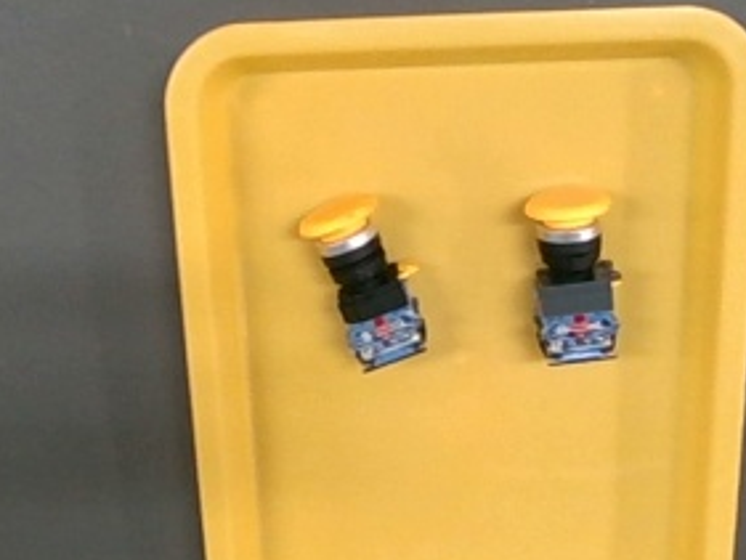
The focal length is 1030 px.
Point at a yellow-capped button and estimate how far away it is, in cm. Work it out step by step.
Pixel: (569, 208)
Endpoints: (526, 208), (606, 208)
Size in the image = 606 - 526 = 80 px
Real size ≈ 3.5 cm
Distance = focal length × real size / size in the image = 1030 × 3.5 / 80 = 45.1 cm
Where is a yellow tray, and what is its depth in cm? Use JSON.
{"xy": [415, 516], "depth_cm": 54.6}
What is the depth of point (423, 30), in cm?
45.3
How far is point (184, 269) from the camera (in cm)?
48.8
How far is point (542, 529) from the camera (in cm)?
54.4
